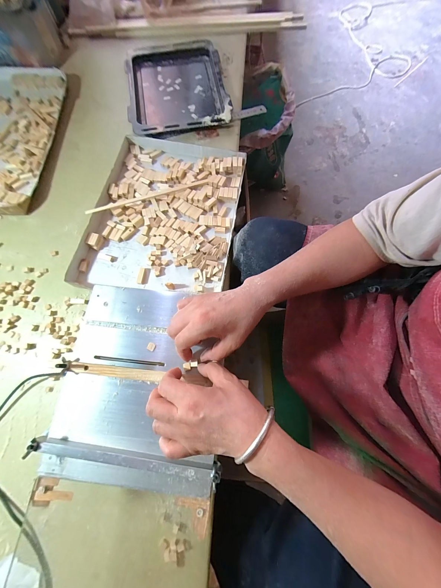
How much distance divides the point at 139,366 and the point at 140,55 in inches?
35.28

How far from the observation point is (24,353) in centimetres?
42.4

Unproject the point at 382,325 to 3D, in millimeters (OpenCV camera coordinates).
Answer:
(246, 47, 335)

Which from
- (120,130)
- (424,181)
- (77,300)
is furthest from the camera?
(120,130)

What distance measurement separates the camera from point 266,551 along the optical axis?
1.074 feet

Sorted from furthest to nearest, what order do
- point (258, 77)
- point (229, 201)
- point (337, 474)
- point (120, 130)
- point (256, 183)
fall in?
1. point (256, 183)
2. point (258, 77)
3. point (120, 130)
4. point (229, 201)
5. point (337, 474)

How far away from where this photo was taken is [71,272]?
1.470 feet

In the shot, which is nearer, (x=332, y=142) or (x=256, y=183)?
(x=256, y=183)

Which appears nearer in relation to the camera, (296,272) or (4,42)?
(296,272)

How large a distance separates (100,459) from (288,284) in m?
0.329

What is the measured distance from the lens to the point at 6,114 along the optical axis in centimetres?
59.1

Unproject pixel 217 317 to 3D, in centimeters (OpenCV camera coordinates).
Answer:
(-0.3, 3.0, 27.2)

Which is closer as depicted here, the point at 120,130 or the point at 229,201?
the point at 229,201

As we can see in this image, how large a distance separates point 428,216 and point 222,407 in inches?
12.22

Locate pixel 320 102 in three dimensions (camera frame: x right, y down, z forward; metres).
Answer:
(0.790, -1.510, 1.739)

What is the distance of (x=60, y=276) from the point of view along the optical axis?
0.477 m

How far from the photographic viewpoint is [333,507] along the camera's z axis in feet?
0.690

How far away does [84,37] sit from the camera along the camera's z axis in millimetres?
688

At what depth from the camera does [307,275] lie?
1.000 feet

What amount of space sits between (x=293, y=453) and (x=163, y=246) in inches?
16.76

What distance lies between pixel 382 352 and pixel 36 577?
60.0 centimetres

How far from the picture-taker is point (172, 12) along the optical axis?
712mm

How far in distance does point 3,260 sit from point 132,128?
44.6 cm
